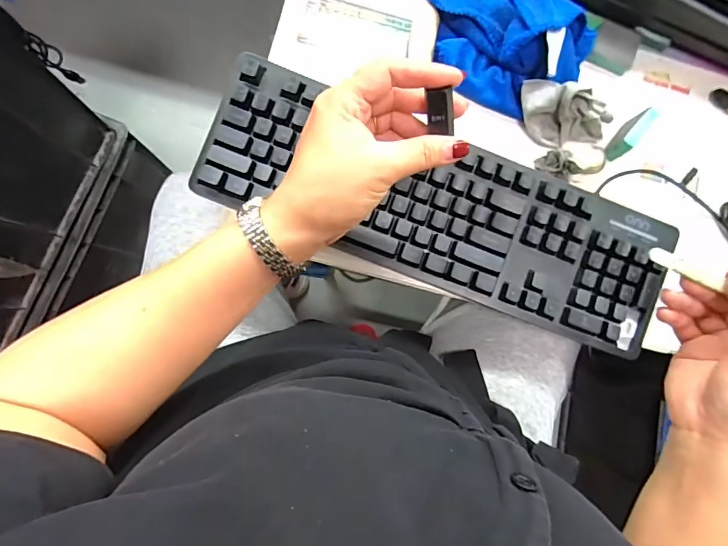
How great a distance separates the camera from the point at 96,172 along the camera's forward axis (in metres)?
0.746

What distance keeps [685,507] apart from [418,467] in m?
0.236

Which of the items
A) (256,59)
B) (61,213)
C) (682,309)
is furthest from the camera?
(61,213)

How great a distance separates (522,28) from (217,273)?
33.7 centimetres

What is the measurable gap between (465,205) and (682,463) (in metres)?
0.257

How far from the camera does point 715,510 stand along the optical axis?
28.4 cm

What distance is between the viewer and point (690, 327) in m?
0.333

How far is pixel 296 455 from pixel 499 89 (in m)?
0.388

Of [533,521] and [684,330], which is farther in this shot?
[684,330]

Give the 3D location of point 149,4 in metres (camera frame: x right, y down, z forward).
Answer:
(-0.654, -0.824, 1.387)

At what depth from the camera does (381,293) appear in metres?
1.096

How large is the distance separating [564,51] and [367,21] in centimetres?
19.3

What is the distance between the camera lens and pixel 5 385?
0.256 metres

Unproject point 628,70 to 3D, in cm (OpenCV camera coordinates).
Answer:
(27.9, -21.3, 44.8)

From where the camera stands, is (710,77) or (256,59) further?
(710,77)

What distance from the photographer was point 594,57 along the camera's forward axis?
0.425 meters

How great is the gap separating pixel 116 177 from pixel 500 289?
2.269 feet

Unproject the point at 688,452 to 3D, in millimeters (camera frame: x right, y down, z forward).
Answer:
(232, 128, 301)

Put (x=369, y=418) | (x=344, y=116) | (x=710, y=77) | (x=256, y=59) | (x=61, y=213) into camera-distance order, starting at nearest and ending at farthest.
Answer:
(x=369, y=418) < (x=344, y=116) < (x=256, y=59) < (x=710, y=77) < (x=61, y=213)

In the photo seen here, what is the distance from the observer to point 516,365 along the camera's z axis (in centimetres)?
45.6

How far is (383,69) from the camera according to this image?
0.261 m

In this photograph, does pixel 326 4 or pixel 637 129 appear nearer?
pixel 637 129

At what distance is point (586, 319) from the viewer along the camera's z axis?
0.397 m
